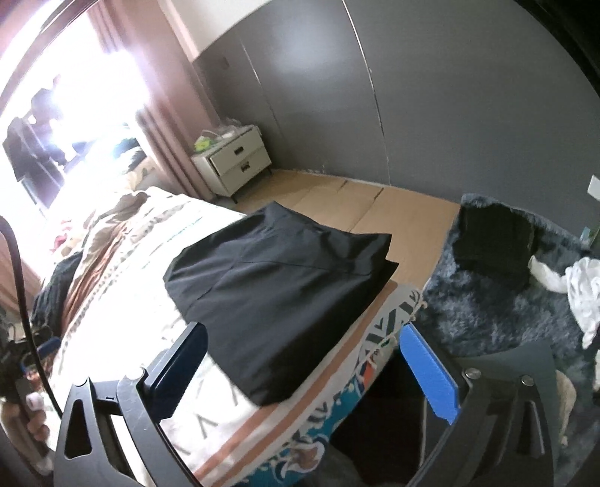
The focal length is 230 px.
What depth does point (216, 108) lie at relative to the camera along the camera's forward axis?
59.42 inches

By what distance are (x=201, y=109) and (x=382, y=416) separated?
2.047 meters

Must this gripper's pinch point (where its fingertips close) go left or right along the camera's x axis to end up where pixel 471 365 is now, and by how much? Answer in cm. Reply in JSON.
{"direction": "right", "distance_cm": 6.5}

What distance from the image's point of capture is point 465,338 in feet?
1.801

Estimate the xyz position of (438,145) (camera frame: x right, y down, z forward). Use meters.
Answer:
(0.577, -0.479, 0.780)

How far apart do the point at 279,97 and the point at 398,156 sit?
76.4cm

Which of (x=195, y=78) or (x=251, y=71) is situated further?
(x=195, y=78)

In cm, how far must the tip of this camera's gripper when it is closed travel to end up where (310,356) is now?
16.1

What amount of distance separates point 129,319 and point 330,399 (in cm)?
55.0

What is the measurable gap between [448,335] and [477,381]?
678mm

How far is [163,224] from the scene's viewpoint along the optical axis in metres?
0.761

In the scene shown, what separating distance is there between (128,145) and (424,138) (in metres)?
2.098

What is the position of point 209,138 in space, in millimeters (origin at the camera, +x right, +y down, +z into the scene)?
(-646, -824, 1358)

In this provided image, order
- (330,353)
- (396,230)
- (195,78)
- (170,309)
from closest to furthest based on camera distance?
(330,353), (170,309), (396,230), (195,78)

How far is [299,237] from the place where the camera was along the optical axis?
14.58 inches

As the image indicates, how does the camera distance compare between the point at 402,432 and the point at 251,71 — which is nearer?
the point at 402,432

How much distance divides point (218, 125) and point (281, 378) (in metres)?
1.836

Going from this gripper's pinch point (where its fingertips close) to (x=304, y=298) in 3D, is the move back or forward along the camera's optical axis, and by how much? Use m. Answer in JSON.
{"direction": "forward", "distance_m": 0.168}

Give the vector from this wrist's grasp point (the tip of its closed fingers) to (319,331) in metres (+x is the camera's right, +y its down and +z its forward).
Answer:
(0.019, 0.053, 0.140)

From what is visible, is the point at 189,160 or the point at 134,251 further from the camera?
the point at 189,160

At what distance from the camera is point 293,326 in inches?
10.71

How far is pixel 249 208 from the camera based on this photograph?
1.436 metres

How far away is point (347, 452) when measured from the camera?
460 mm

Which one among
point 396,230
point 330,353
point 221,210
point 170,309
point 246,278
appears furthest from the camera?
point 396,230

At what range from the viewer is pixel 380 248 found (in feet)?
1.013

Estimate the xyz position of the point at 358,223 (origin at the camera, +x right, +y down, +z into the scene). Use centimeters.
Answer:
(25.4, -15.6, 103.0)

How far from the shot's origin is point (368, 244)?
0.318m
